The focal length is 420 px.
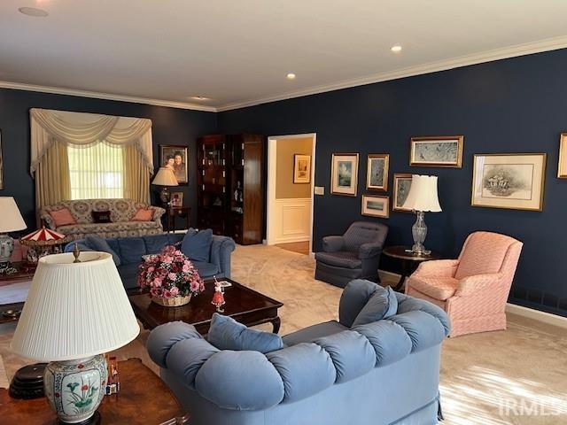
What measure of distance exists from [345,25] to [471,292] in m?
2.75

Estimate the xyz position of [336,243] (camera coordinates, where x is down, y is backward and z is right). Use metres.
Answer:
(0.45, -5.96, 0.75)

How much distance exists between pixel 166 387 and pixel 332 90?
583cm

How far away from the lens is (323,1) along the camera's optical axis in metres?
3.30

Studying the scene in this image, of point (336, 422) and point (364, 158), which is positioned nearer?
point (336, 422)

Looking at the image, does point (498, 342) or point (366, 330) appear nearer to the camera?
point (366, 330)

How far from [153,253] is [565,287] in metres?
4.50

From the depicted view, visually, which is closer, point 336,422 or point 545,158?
point 336,422

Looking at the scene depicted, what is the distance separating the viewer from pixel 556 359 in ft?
11.5

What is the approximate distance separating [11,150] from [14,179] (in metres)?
0.51

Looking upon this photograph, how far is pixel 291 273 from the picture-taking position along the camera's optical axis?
622 cm

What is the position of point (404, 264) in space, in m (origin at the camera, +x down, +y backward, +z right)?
(0.62, -5.03, 1.45)

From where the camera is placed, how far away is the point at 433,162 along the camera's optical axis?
17.5ft

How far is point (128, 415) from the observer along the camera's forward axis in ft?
4.92

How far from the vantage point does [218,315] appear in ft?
6.98

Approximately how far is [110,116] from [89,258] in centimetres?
755

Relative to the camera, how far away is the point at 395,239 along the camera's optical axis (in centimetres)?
587

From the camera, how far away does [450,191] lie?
517 cm

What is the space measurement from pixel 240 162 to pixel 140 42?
385cm

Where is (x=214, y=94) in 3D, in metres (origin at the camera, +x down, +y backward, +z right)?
(-2.18, -7.70, -1.26)

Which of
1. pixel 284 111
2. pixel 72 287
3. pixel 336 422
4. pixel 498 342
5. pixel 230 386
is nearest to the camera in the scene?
pixel 72 287

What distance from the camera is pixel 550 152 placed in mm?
4301

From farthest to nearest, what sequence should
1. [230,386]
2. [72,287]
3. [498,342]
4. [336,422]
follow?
1. [498,342]
2. [336,422]
3. [230,386]
4. [72,287]
